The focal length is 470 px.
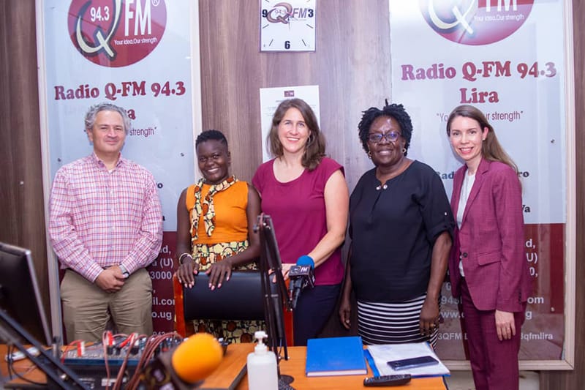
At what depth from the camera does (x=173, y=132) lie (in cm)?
304

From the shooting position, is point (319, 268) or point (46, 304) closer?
point (319, 268)

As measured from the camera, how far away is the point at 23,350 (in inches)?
34.6

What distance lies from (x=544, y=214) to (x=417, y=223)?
3.50 ft

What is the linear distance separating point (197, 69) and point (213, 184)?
91 centimetres

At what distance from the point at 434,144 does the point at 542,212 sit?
743 millimetres

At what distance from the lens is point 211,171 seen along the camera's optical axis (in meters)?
2.44

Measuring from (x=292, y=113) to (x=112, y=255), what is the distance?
1298mm

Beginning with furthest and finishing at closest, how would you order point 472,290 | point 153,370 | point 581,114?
point 581,114 > point 472,290 > point 153,370

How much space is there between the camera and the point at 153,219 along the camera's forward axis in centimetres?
274

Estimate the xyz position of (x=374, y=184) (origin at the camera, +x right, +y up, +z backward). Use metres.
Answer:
(0.41, 0.06, -2.36)

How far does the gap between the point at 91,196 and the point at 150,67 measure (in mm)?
940

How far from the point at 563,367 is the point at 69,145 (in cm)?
339

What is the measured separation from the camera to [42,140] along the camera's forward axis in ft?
10.2

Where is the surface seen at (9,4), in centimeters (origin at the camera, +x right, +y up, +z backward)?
(-189, 127, -311)

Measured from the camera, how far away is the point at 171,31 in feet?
9.76

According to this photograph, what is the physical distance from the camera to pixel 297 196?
237cm

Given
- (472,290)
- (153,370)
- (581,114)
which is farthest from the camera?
(581,114)

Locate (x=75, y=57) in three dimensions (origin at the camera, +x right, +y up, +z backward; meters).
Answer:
(-1.43, 0.91, -3.09)

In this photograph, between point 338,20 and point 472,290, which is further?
point 338,20

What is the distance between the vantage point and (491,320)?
7.13 feet

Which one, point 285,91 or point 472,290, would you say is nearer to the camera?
point 472,290

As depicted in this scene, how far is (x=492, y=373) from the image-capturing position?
2.16 m
